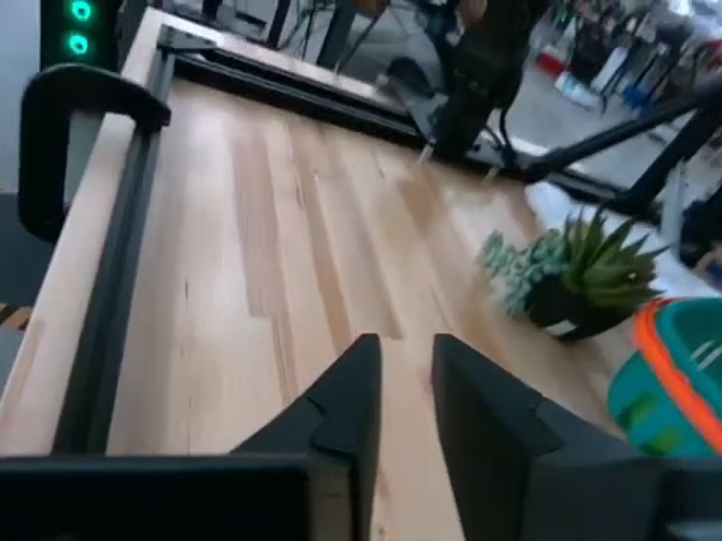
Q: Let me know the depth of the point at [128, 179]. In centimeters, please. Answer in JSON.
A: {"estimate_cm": 33.6}
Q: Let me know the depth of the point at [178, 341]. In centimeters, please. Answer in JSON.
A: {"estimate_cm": 27.6}
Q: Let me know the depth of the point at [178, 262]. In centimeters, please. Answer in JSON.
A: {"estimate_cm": 32.2}
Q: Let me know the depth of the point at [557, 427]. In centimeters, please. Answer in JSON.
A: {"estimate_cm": 6.5}
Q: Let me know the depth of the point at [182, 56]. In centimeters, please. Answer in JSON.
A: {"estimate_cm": 51.5}
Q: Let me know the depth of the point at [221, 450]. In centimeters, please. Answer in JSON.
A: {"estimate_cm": 24.0}
